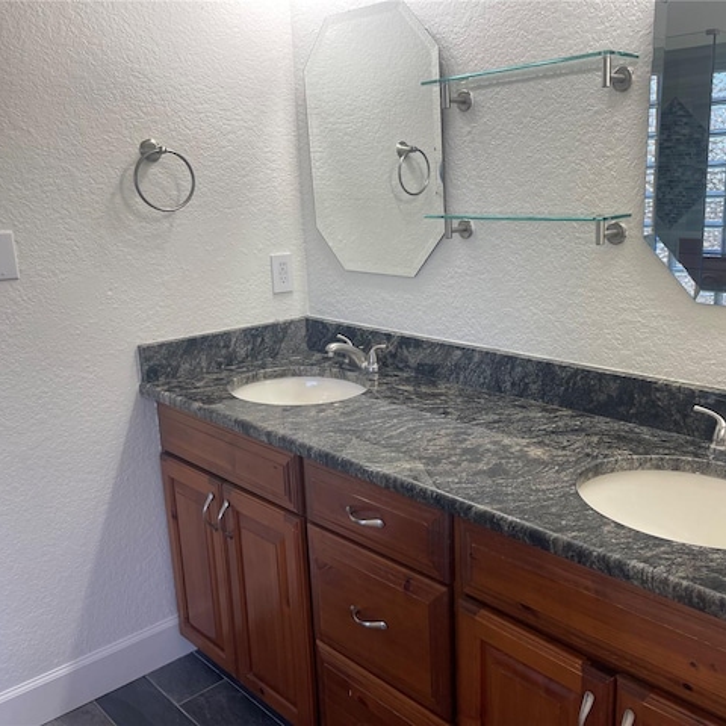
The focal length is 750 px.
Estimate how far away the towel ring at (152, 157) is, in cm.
194.9
